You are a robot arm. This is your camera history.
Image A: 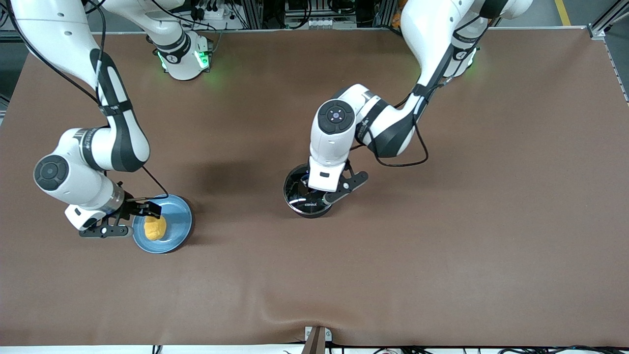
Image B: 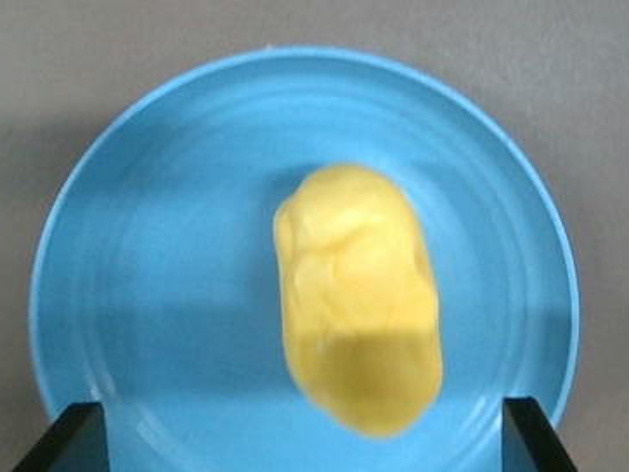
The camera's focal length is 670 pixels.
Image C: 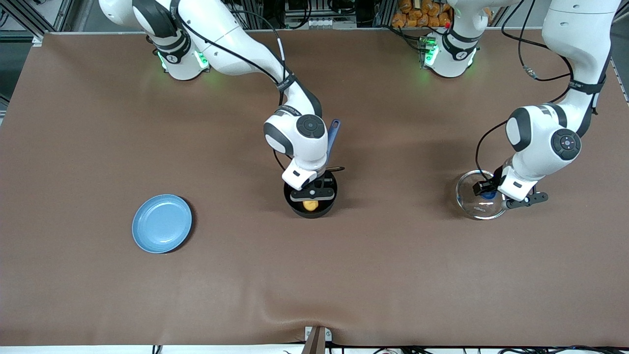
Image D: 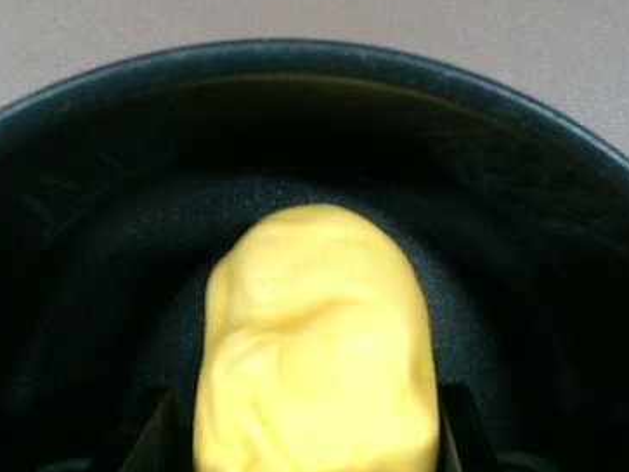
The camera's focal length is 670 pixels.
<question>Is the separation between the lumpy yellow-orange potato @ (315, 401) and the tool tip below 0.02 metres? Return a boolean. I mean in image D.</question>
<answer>False</answer>
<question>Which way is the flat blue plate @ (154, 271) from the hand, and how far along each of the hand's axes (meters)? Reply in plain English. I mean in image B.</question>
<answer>Estimate: 0.062 metres to the left, 0.010 metres up and 0.093 metres forward.</answer>
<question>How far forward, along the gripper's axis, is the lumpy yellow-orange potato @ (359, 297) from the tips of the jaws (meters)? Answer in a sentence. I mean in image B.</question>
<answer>The lumpy yellow-orange potato @ (359, 297) is 0.049 metres ahead.</answer>
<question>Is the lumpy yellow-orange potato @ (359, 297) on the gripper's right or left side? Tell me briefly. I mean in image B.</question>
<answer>Easy: right.</answer>
